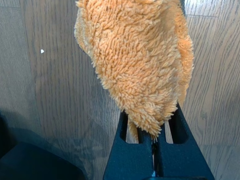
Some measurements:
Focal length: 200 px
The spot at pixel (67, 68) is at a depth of 42.2 cm.
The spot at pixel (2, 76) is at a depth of 44.2 cm.
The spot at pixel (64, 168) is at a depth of 50.9 cm.
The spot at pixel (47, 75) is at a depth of 43.4 cm.
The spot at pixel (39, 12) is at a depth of 37.7 cm.
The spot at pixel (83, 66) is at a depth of 41.8 cm.
